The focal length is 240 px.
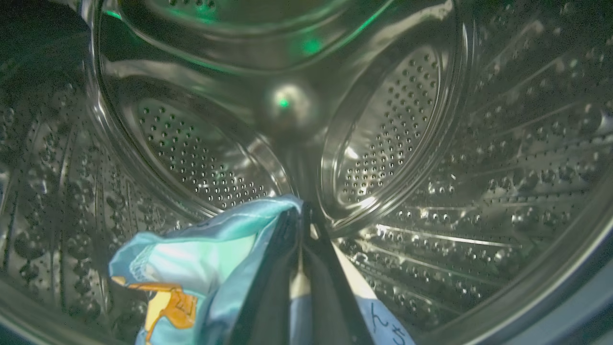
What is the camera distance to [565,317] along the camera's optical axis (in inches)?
4.85

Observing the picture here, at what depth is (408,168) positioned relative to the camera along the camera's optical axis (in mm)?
350

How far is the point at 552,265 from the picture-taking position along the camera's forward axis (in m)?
0.14

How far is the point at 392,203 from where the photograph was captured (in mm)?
363

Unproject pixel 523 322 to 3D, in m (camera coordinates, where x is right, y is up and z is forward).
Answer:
(0.134, -0.096, 0.138)

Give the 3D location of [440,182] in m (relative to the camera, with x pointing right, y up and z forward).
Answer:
(0.180, -0.022, 0.316)

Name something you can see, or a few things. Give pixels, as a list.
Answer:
- light blue garment (192, 259)

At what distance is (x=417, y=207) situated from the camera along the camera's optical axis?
0.33 m

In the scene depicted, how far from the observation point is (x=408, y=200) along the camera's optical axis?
34.6 cm

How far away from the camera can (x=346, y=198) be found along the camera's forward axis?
0.40 m

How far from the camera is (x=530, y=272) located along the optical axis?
0.481ft
